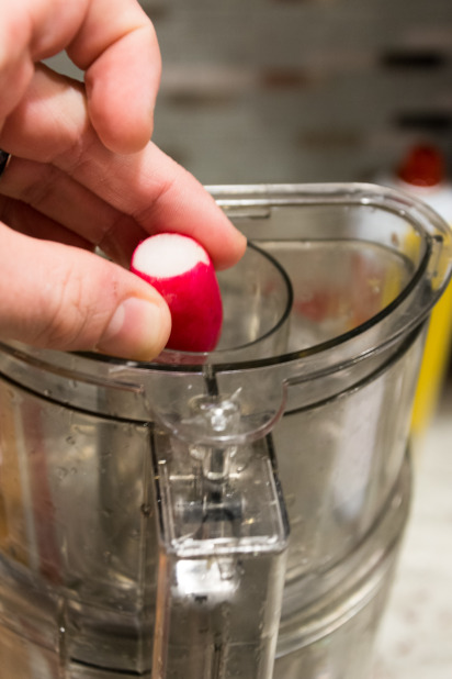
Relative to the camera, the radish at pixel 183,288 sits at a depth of 35.5 centimetres.
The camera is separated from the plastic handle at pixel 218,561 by 31.4 centimetres.
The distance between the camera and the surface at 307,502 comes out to 36.7 centimetres.
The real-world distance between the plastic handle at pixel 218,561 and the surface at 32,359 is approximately 7.9 centimetres.
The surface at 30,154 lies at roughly 38.0 centimetres from the camera.
